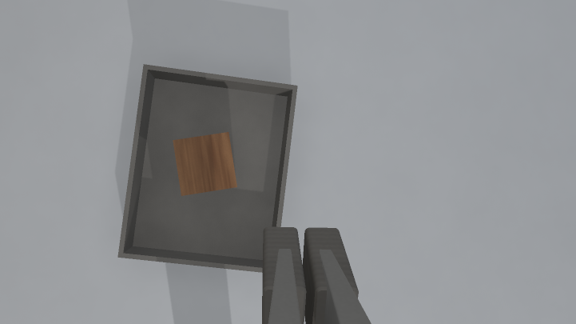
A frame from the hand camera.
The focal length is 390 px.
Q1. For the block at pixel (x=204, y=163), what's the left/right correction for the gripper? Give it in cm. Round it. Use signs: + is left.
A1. +6

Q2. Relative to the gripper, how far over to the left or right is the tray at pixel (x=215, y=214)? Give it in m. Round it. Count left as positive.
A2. +0.06

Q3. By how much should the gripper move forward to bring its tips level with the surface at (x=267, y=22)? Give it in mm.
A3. 343

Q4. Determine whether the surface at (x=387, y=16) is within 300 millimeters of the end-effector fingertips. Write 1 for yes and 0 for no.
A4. 0

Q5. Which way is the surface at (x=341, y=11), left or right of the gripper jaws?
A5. right

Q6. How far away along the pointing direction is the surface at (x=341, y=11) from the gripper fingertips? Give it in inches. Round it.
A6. 14

